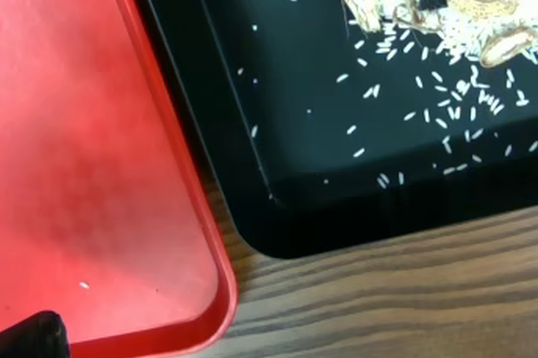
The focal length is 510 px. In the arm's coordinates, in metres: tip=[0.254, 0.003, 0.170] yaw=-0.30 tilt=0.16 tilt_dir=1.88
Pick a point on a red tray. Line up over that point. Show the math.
Red tray: pixel (10, 202)
Spot straight below the gripper: (342, 119)
Error right in the picture ≈ -0.198 m
Error up in the picture ≈ -0.059 m
Picture right, in the arm's axes = (cos(yaw), sin(yaw)) = (cos(-0.30), sin(-0.30)) = (0.955, -0.296)
Picture up, in the arm's axes = (-sin(yaw), cos(yaw)) = (0.296, 0.955)
Move = error right * picture right + error up * picture up = -0.198 * (0.955, -0.296) + (-0.059) * (0.296, 0.955) = (-0.207, 0.002) m
Goal = tip + move = (0.254, 0.003) + (-0.207, 0.002) = (0.047, 0.005) m
Distance to move = sqrt((-0.207)^2 + 0.002^2) = 0.207 m
Lined up to begin with (within 0.02 m)? 0.207 >= 0.02, so no
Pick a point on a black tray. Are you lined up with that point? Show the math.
Black tray: pixel (308, 200)
Spot straight below the gripper: (342, 119)
Error right in the picture ≈ -0.017 m
Error up in the picture ≈ -0.047 m
Picture right, in the arm's axes = (cos(yaw), sin(yaw)) = (cos(-0.30), sin(-0.30)) = (0.955, -0.296)
Picture up, in the arm's axes = (-sin(yaw), cos(yaw)) = (0.296, 0.955)
Move = error right * picture right + error up * picture up = -0.017 * (0.955, -0.296) + (-0.047) * (0.296, 0.955) = (-0.030, -0.040) m
Goal = tip + move = (0.254, 0.003) + (-0.030, -0.040) = (0.224, -0.037) m
Distance to move = sqrt((-0.030)^2 + (-0.040)^2) = 0.050 m
Lined up (within 0.02 m)? 0.050 >= 0.02, so no
